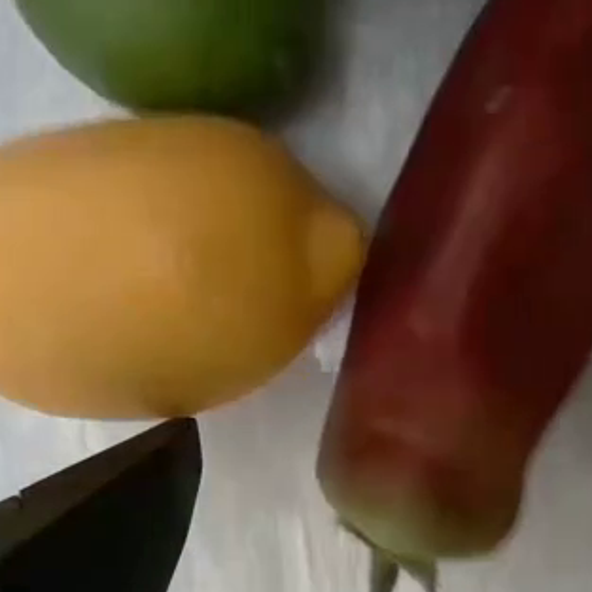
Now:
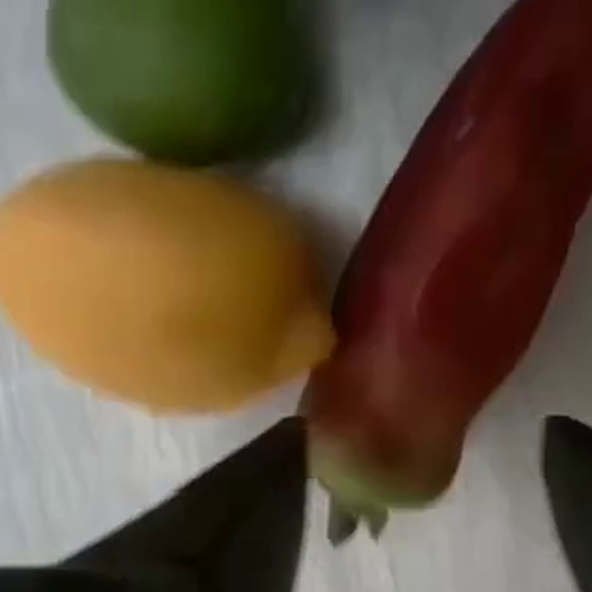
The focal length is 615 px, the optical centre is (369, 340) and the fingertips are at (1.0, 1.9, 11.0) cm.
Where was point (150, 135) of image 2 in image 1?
[145, 81]
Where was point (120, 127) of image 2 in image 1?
[108, 78]
